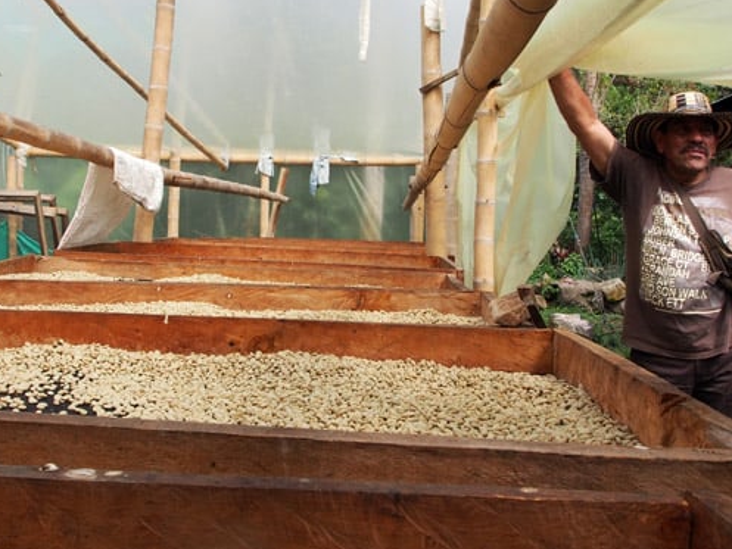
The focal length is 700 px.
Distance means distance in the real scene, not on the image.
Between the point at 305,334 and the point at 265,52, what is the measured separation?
261 inches

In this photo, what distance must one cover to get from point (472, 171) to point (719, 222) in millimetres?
4086

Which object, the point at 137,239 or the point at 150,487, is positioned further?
the point at 137,239

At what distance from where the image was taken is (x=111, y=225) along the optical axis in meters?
5.10

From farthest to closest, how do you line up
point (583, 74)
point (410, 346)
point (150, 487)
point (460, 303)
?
point (583, 74)
point (460, 303)
point (410, 346)
point (150, 487)

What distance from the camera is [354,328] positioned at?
231 centimetres

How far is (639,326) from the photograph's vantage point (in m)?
2.57

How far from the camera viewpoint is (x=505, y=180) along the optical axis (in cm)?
517

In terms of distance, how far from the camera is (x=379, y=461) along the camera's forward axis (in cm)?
118

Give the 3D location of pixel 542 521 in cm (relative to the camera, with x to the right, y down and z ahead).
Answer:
(24, 34, 100)

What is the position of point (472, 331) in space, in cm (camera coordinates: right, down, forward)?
(33, 18, 225)

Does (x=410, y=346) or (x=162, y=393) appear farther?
(x=410, y=346)

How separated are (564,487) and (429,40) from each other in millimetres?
4926

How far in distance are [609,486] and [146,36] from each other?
788cm

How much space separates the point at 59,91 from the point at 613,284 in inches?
293

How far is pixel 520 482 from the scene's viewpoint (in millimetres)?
1180

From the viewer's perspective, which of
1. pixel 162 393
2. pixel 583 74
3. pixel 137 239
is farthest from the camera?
pixel 583 74

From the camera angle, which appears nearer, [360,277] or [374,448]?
[374,448]

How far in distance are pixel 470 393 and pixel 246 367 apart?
2.15ft

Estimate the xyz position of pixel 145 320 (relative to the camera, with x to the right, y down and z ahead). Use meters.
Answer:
(-0.73, 0.15, 2.25)

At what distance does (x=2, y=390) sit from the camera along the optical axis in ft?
5.98

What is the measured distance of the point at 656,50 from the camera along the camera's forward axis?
2.98m

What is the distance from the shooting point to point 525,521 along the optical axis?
3.28 feet
